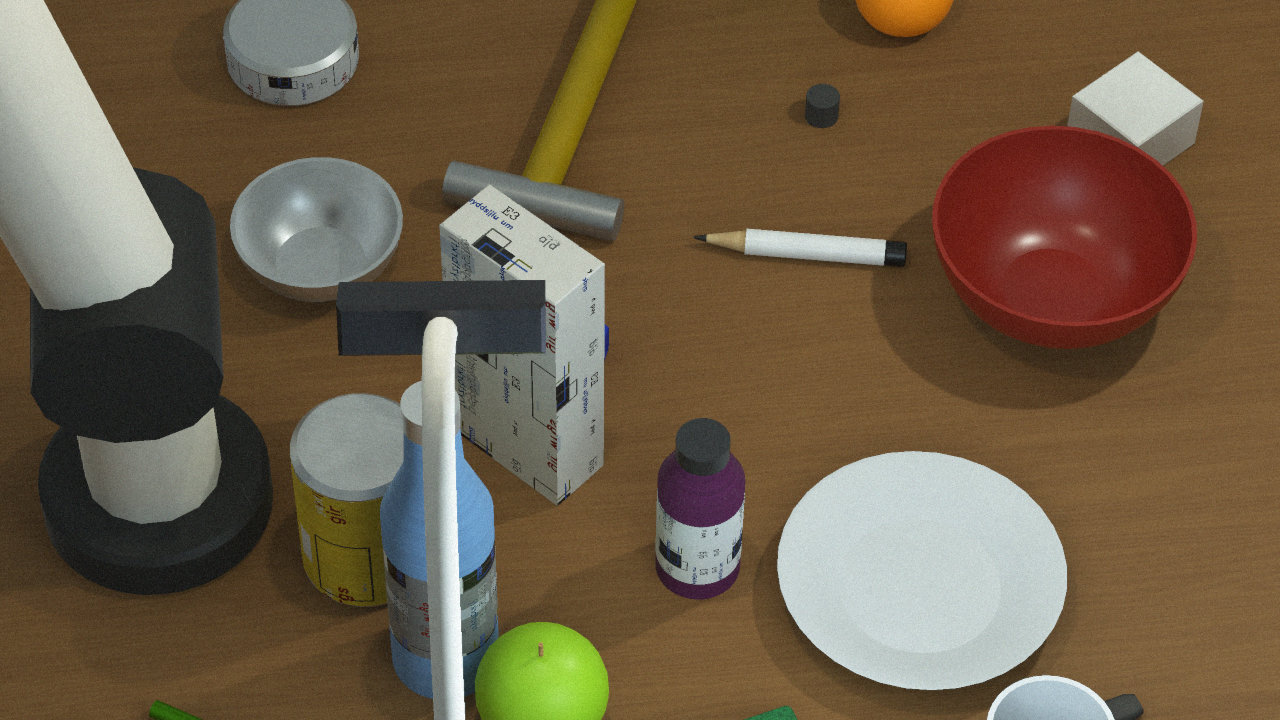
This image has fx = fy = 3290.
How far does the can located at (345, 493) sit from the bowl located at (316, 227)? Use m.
0.30 meters
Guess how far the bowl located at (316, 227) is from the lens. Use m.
2.03 meters
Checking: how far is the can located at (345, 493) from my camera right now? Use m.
1.78 meters
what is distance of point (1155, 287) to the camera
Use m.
1.99 meters
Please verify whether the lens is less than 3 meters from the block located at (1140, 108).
Yes
